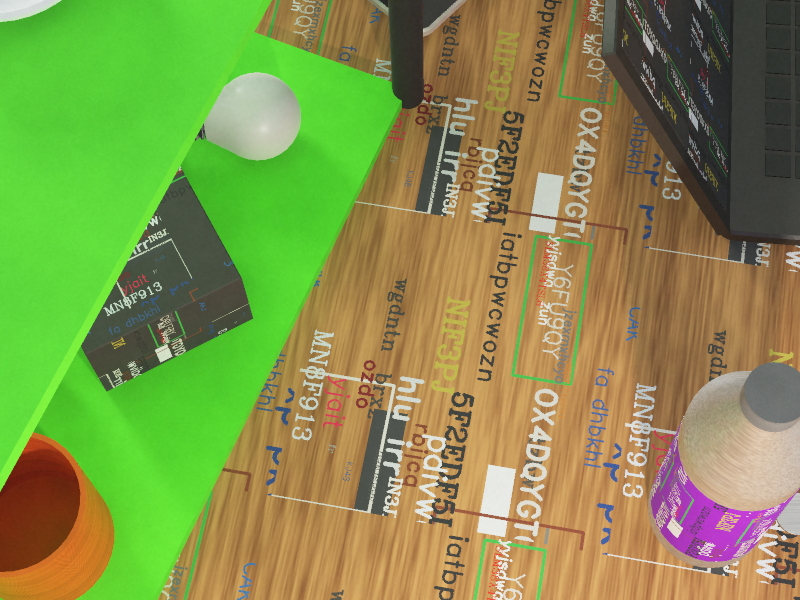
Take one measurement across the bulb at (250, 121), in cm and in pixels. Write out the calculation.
True size ≈ 5.3 cm
Opposite edges: (239, 155), (268, 74)
Size in pixels = √((268 − 239)² + (155 − 74)²) = 86 px
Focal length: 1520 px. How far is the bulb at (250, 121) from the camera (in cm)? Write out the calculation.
Depth = focal length × true size / size in pixels = 1520 × 5.3 / 86 = 93.7 cm
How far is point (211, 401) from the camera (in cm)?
91.2
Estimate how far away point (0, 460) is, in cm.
58.8
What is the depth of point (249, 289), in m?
0.941
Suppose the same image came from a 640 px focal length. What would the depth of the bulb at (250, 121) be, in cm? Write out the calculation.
Depth = focal length × true size / size in pixels = 640 × 5.3 / 86 = 39.4 cm
